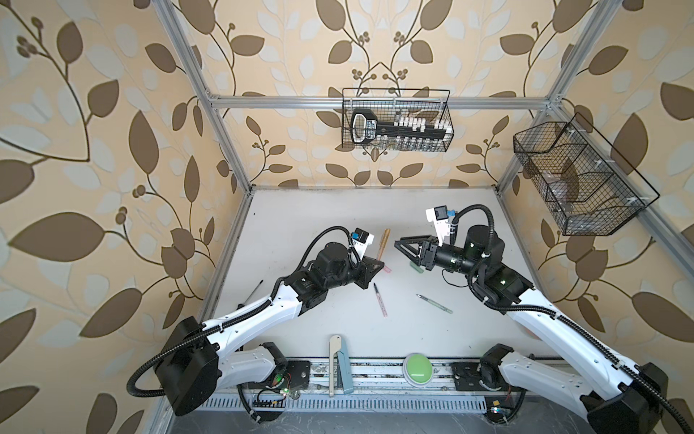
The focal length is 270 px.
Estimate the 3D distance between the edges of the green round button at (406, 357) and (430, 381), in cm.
8.3
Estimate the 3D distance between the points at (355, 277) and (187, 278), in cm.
56.7
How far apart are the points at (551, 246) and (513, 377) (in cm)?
54.8
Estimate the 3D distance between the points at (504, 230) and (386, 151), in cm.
58.1
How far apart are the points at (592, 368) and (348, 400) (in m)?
0.560
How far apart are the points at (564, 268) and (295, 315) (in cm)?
88.1
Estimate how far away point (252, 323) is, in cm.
47.7
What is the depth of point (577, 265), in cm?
83.9
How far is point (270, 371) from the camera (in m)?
0.626
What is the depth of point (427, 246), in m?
0.597
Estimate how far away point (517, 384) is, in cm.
60.4
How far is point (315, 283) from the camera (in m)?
0.597
